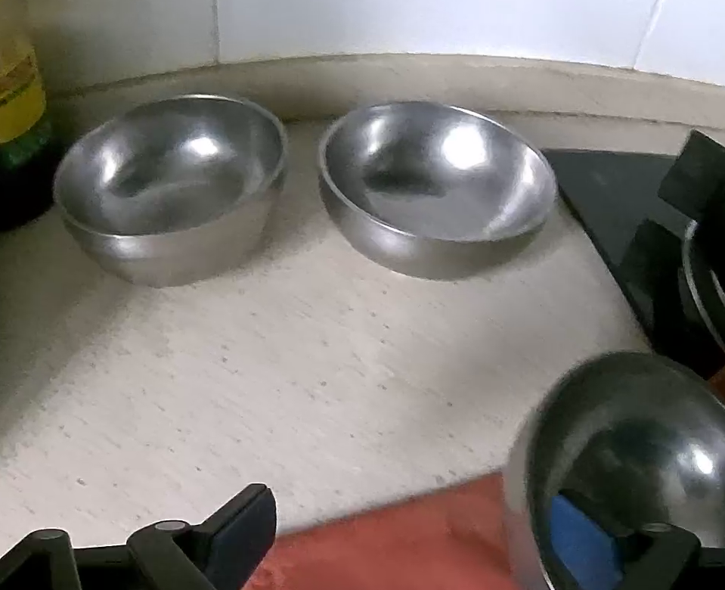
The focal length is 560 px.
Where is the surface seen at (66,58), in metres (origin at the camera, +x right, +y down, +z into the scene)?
(-0.190, -0.155, 0.303)

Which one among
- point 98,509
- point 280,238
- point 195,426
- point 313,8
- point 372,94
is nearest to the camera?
point 98,509

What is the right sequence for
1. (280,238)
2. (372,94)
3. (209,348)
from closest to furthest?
(209,348), (280,238), (372,94)

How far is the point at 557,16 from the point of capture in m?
0.359

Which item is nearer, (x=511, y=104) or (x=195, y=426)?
(x=195, y=426)

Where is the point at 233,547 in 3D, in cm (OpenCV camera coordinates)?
(-2.8, 5.2, 10.9)

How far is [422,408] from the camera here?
236 mm

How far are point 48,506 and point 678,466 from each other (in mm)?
247

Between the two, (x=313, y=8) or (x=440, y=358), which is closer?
(x=440, y=358)

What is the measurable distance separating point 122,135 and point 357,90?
165 mm

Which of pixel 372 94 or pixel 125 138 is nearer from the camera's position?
pixel 125 138

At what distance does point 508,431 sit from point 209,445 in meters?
0.126

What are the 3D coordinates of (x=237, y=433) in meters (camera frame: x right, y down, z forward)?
(-0.052, 0.056, 0.223)

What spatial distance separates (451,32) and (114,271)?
268 mm

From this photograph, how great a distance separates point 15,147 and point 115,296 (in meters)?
0.108

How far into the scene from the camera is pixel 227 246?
24.0 centimetres

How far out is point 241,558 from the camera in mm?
111

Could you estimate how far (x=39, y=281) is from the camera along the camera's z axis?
0.883 feet

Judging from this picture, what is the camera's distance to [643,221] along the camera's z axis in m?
0.327

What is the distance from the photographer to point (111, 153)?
260mm

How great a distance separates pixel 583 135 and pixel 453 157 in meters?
0.160

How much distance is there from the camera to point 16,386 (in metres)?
0.229

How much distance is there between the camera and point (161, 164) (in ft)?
0.898
